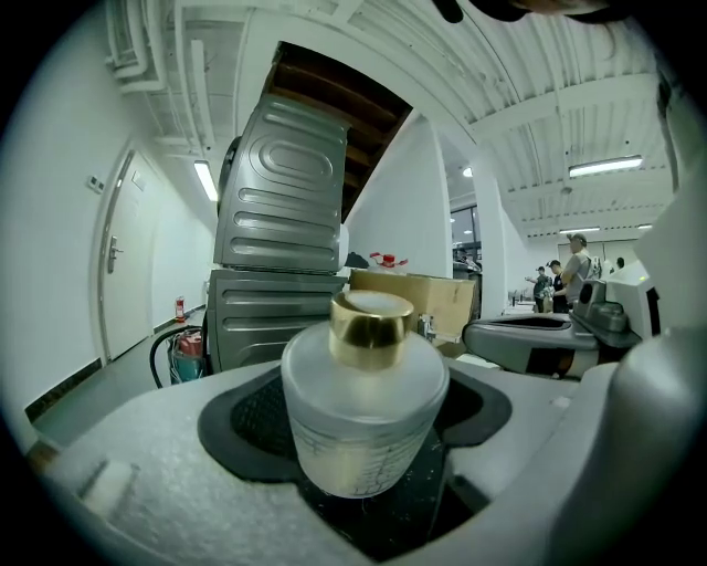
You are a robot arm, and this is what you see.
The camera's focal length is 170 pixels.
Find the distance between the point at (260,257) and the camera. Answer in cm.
52.0 centimeters
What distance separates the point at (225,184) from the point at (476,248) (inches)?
240.1 inches
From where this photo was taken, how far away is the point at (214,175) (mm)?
1778 millimeters
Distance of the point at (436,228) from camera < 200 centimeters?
yes
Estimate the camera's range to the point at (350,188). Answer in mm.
1756 millimeters
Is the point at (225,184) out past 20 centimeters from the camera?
yes
